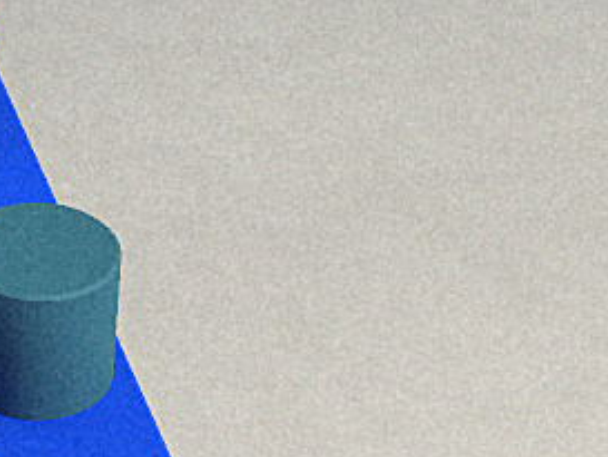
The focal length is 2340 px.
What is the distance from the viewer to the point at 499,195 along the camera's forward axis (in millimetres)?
2554

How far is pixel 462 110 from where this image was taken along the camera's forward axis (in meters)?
2.685

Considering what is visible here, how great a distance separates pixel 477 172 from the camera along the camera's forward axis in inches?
101.75

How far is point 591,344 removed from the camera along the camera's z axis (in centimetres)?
235.8

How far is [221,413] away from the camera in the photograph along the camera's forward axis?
221.3cm
